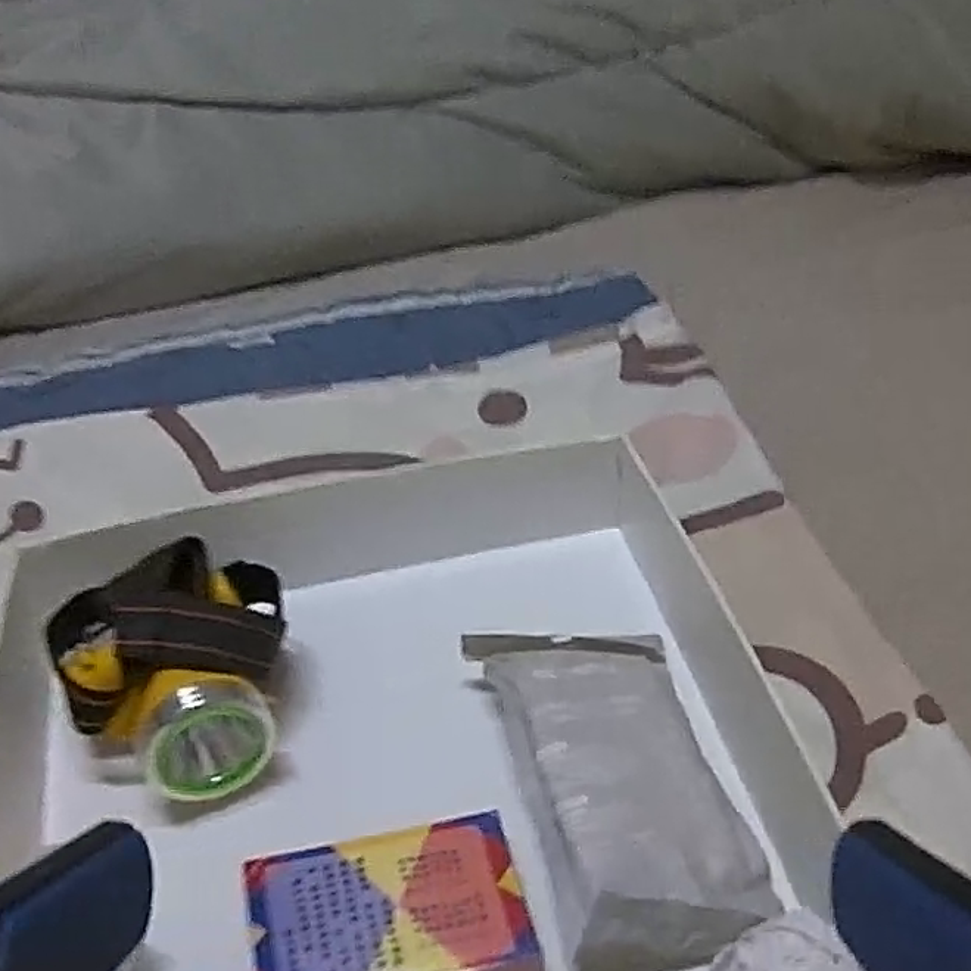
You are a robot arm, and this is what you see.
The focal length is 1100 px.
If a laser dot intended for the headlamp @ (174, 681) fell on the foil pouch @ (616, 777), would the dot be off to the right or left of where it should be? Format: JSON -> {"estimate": "right"}
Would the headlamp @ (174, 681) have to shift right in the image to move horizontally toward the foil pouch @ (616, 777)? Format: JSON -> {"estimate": "yes"}
